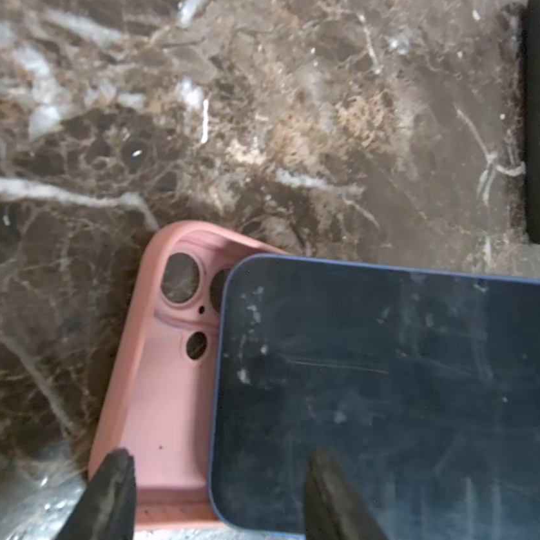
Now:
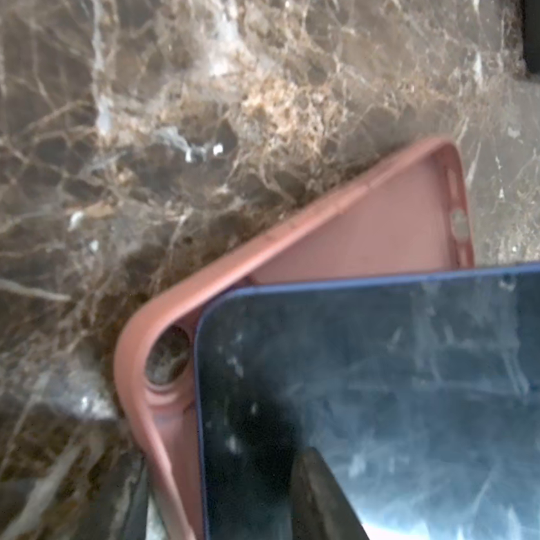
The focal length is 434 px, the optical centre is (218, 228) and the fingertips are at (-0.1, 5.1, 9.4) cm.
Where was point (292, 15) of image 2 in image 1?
[348, 244]
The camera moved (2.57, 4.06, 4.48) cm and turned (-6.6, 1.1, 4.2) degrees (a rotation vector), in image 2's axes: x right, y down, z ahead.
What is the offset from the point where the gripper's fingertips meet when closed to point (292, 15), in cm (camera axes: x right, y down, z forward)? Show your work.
In image 1: (348, 244)
Lens distortion: small, but non-square pixels can throw off triangulation
Depth: about 12.6 cm
Right of the camera: about 2.2 cm
Down from the camera: about -5.8 cm
From the fingertips = (right, down, depth) - fingertips = (2.2, -5.8, 12.6) - (-0.1, 5.1, 9.4) = (2.3, -10.9, 3.2) cm
Between the fingers? no
